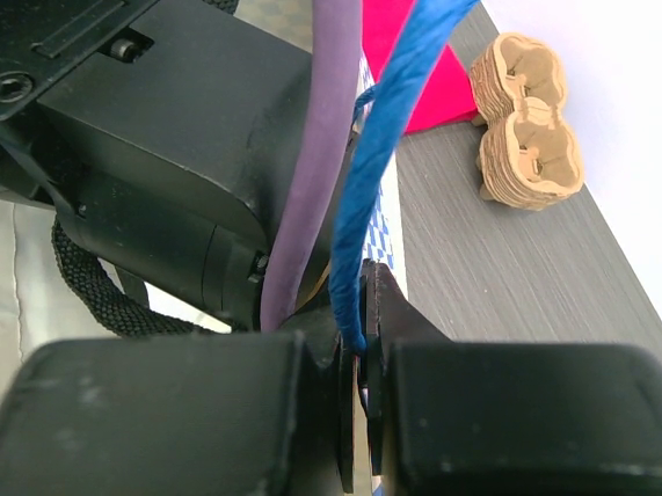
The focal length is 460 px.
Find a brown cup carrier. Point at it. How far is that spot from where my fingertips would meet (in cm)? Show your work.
Where the fingertips would meet: pixel (364, 272), depth ≈ 14.9 cm
Brown cup carrier: pixel (529, 160), depth ≈ 56.2 cm
Ahead = object depth − fingertip depth = 56.2 − 14.9 = 41.3 cm
Right of the fingertips ≈ 19.7 cm
Down from the fingertips ≈ -8.9 cm
Straight-line distance = √(ahead² + right² + down²) = √(41.3² + 19.7² + (-8.9)²) = 46.6 cm
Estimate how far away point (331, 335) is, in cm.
8.5
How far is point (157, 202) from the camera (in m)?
0.092
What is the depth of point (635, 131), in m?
0.596
